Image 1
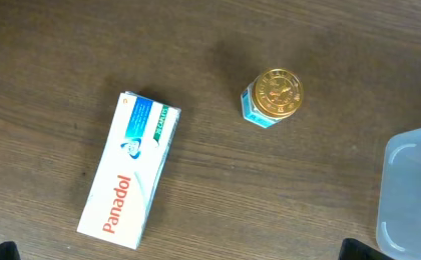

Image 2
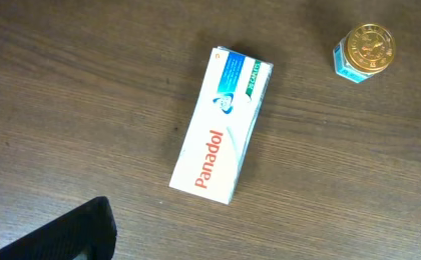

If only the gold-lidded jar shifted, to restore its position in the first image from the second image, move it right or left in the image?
left
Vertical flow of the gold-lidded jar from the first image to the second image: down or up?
up
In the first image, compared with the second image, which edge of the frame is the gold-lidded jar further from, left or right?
right
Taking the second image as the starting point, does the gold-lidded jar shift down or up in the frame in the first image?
down
